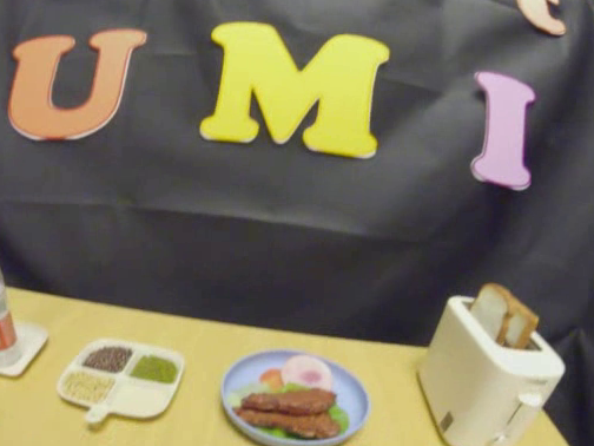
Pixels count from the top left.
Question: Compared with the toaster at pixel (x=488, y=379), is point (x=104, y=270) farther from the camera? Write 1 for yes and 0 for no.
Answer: 1

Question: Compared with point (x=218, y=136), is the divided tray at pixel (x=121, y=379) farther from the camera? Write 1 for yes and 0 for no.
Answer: 0

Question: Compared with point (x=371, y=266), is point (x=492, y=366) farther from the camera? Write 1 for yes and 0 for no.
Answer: 0

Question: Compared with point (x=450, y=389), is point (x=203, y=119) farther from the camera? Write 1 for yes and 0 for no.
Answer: 1

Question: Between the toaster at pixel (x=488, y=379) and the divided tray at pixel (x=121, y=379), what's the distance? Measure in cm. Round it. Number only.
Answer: 47

